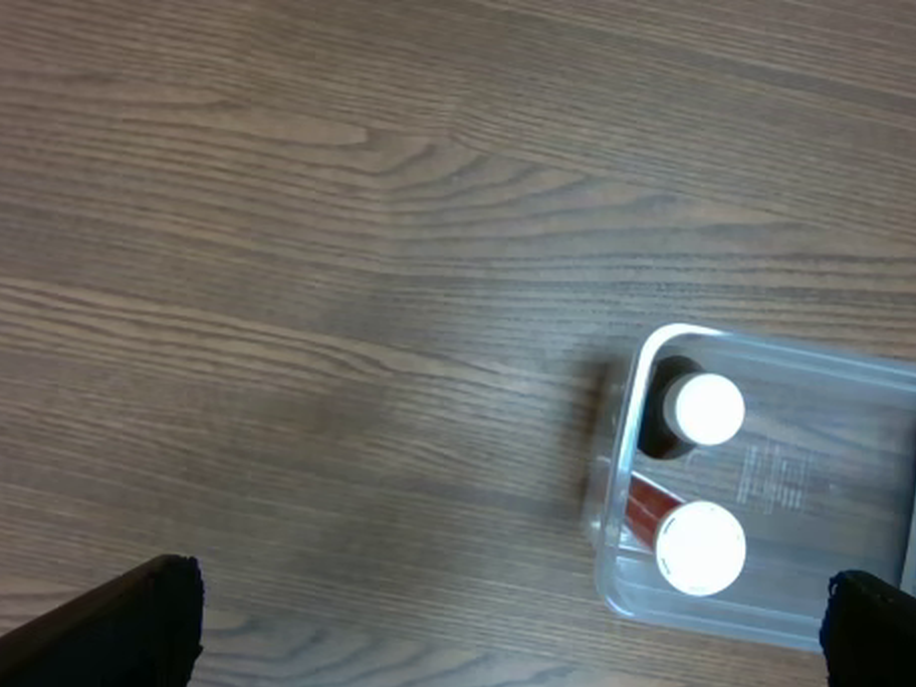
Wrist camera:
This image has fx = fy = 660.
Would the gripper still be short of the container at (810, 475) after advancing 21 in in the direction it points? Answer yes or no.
No.
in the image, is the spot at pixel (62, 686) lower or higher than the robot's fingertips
Lower.
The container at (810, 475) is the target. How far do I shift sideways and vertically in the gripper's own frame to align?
180 mm to the right and 161 mm down.
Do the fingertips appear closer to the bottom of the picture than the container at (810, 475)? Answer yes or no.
Yes.
